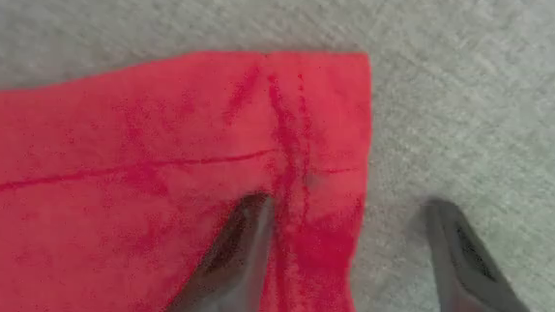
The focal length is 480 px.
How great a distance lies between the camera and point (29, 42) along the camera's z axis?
75 millimetres

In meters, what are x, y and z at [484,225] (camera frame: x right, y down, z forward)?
(0.041, 0.014, 0.091)

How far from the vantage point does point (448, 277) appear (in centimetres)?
8.0

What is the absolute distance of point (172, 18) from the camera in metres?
0.077

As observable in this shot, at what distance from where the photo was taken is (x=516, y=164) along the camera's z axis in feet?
0.290

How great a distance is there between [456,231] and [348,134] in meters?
0.027

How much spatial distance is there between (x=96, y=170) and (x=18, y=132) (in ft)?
0.044

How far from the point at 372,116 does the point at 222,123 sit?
2.6cm

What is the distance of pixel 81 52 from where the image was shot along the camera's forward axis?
77 mm

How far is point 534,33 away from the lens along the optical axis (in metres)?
0.083

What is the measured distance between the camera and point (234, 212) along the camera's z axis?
8.8 centimetres

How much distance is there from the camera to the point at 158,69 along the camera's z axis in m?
0.078

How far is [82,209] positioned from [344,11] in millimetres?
57

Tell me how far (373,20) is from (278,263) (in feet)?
0.157

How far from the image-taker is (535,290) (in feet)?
0.316

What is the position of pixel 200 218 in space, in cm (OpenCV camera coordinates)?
(-1.4, 1.2, 9.0)

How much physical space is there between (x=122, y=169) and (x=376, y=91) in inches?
1.83

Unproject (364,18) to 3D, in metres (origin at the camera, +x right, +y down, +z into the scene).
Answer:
(0.015, -0.023, 0.080)
